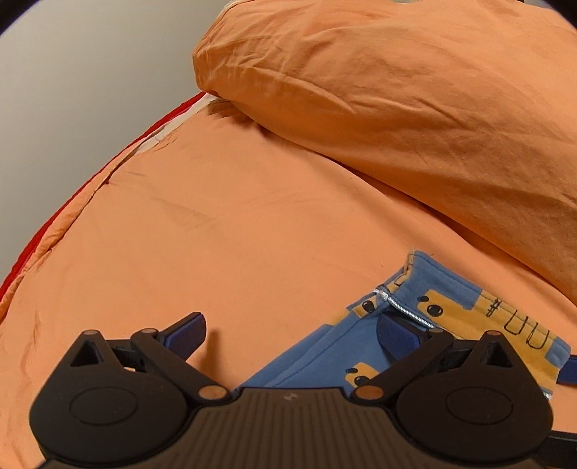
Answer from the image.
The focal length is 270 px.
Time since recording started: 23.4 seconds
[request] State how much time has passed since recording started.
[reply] 23.4 seconds have passed since recording started.
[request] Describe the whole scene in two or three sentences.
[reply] A blue and yellow patterned garment with a white drawstring lies on an orange sheet, with a puffy orange pillow at the top right. Black gripper parts are in the foreground along the bottom edge. A plain grey area and a thin red edge are visible at the upper left.
[request] Which sits closer to the camera, the blue-and-yellow pants near 447,314 or the orange bed near 224,224, in this frame?
[reply] The blue-and-yellow pants
[request] distance camera the pillow near 397,94
[reply] 14.4 centimetres
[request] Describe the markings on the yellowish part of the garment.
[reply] Dark spots and curved dark outlines.
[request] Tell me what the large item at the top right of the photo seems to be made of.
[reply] It seems to be made of soft, wrinkled fabric.
